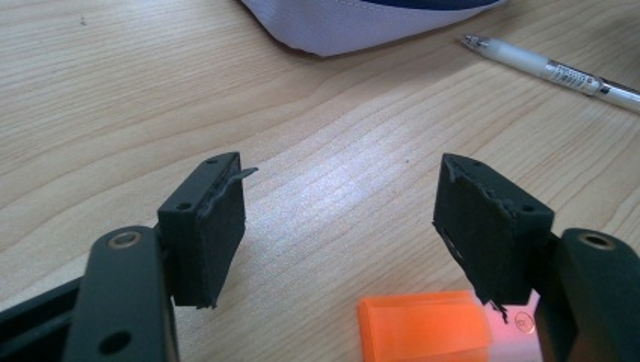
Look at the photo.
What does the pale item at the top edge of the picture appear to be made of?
It appears to be made of fabric.
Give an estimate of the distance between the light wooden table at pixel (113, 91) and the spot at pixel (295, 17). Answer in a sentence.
The distance is about 8.8 centimetres.
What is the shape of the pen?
The pen is long and slender, with a tapered tip.
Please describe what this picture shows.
Two dark gripper fingers are open above a light wood-grain surface, with an orange and pink object between them at the bottom, a pen at the upper right and part of a pale fabric item at the top.
